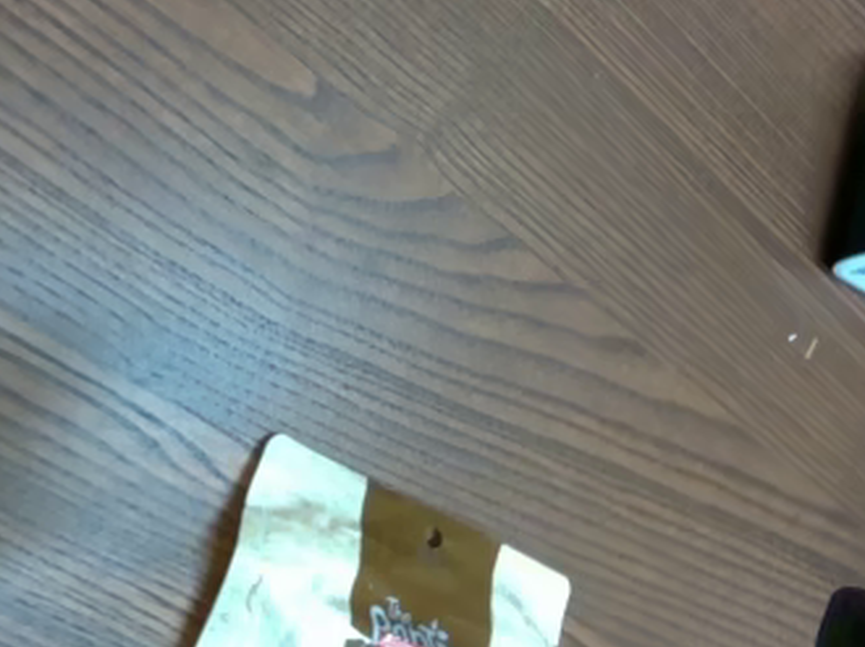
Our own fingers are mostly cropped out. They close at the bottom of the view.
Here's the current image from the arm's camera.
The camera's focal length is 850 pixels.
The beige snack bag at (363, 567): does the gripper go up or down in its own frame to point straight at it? down
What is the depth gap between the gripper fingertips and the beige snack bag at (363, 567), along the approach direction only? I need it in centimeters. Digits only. 15.3
